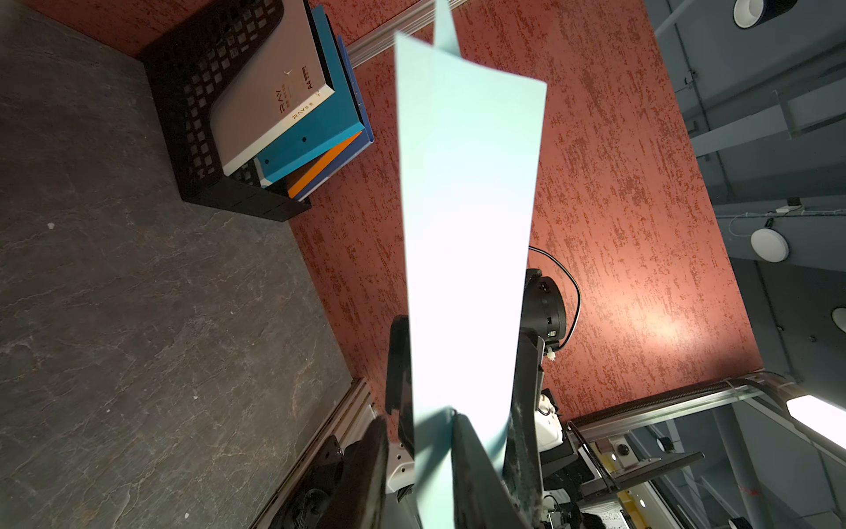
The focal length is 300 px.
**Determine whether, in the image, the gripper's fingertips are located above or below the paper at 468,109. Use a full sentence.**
In the image, the gripper's fingertips are below the paper at 468,109.

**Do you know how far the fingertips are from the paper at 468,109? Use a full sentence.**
Measured from the fingertips, the paper at 468,109 is 88mm away.

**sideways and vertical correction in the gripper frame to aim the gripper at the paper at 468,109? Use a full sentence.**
The alignment correction needed for the paper at 468,109 in the gripper's frame is 10mm right and 87mm up.

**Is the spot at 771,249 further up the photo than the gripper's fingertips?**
Yes.

